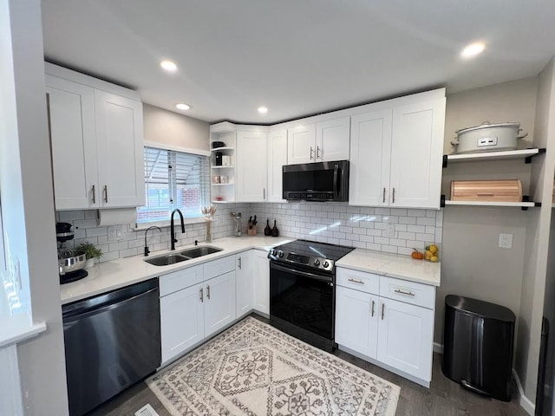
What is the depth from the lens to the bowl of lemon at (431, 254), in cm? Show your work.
Edges: (431, 243), (432, 262)
Physical size across the line of sight ≈ 17.7 cm
Apparent size = √((432 - 431)² + (262 - 243)²) = 19 px
Focal length ≈ 230 px
Depth = focal length × physical size / apparent size = 230 × 17.7 / 19 = 214.3 cm
